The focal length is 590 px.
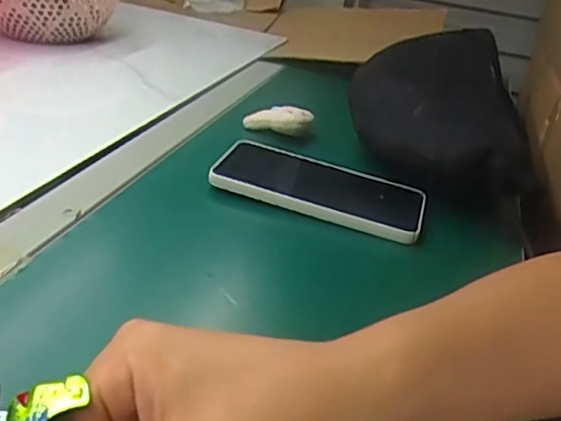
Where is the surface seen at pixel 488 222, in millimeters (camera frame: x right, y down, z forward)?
(170, 10, 479)

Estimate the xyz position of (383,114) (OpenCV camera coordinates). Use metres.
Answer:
(0.087, -0.080, 0.492)

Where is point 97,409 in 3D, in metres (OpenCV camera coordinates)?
(-0.058, 0.063, 0.184)

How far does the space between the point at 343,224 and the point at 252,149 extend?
120 millimetres

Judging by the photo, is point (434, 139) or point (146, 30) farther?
point (146, 30)

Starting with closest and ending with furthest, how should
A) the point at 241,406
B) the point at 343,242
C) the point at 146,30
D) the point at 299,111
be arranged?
the point at 241,406 → the point at 343,242 → the point at 299,111 → the point at 146,30

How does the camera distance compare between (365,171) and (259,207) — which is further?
(365,171)

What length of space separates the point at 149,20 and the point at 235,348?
103.1cm

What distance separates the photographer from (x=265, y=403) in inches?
7.06

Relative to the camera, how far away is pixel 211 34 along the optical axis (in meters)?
1.042

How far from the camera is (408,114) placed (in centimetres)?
48.5

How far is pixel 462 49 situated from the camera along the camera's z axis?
66.2cm

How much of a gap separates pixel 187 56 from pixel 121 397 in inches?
41.60

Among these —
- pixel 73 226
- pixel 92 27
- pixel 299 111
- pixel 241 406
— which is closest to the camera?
pixel 241 406

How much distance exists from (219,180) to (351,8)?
683 millimetres

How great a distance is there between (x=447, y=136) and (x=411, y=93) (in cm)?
5.6

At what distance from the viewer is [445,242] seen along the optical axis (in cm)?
44.4

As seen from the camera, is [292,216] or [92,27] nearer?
[292,216]

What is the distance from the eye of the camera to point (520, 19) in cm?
119.3

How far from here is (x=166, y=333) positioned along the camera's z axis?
19.6 cm

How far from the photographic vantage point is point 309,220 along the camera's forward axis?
17.56 inches

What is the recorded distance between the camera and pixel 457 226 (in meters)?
0.464

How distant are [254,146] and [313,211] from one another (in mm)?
103
